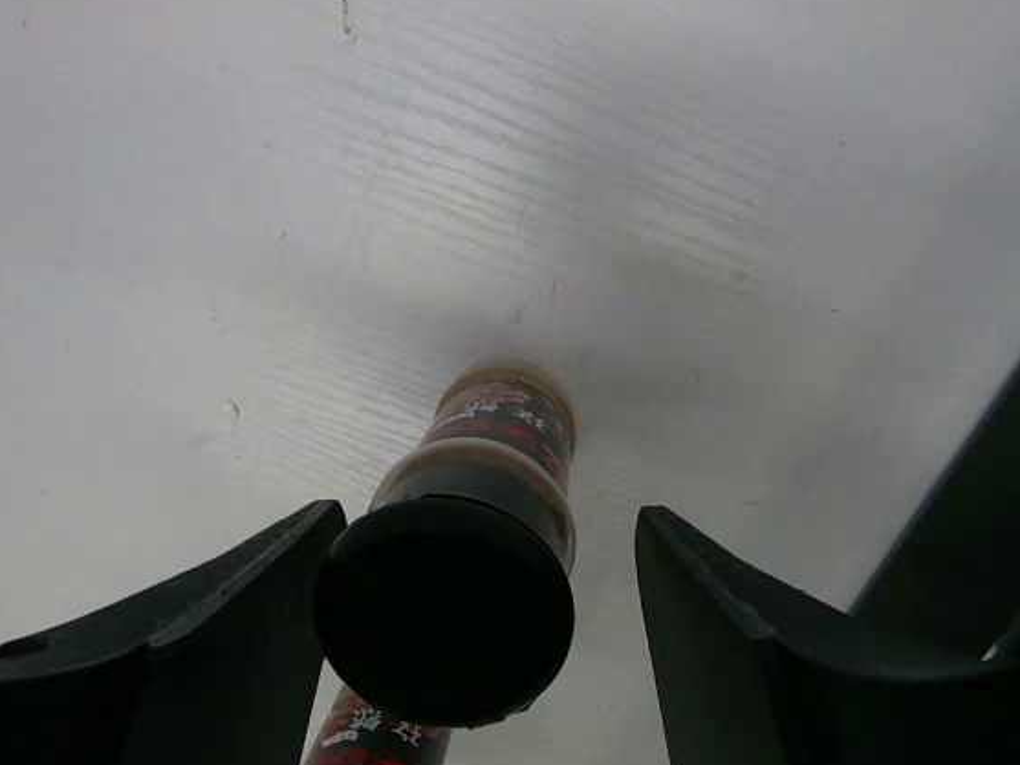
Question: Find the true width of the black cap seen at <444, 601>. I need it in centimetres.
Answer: roughly 3.9 centimetres

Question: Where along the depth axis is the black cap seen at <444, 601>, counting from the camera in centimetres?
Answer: Maybe 10.7 centimetres.

